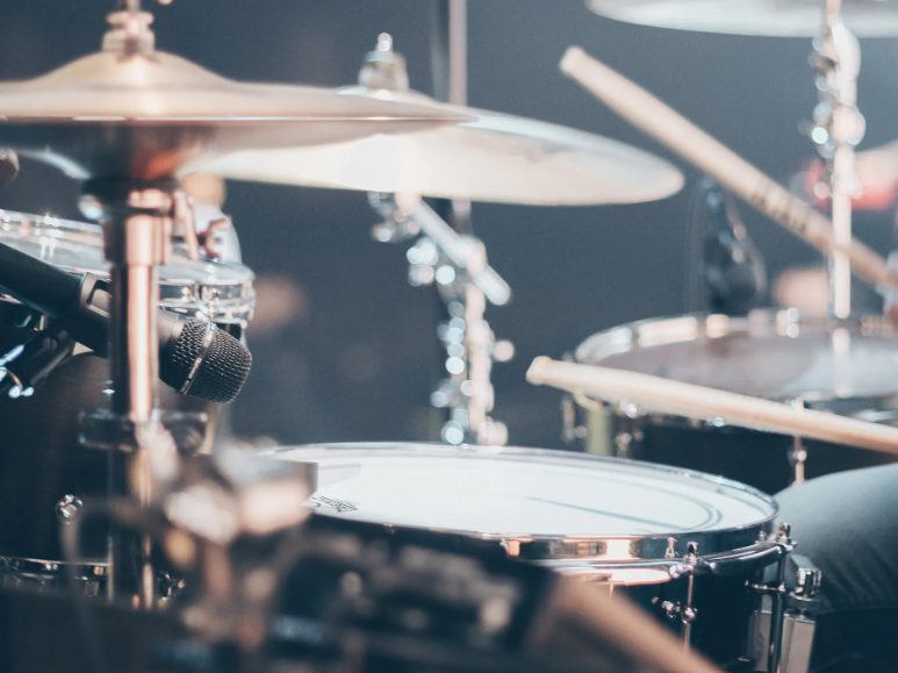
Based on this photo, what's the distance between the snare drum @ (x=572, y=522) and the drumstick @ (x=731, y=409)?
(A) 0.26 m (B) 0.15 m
(B) 0.15 m
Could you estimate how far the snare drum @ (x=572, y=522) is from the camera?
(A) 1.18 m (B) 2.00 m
(A) 1.18 m
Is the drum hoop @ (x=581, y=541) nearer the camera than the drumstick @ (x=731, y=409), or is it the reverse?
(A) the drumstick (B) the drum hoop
(B) the drum hoop
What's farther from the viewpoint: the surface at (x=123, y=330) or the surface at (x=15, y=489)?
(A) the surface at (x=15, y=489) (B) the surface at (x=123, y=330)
(A) the surface at (x=15, y=489)
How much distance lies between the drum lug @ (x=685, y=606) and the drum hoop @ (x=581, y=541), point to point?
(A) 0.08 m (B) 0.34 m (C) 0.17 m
(A) 0.08 m
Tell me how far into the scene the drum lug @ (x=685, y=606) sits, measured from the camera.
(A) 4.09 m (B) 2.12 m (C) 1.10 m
(C) 1.10 m
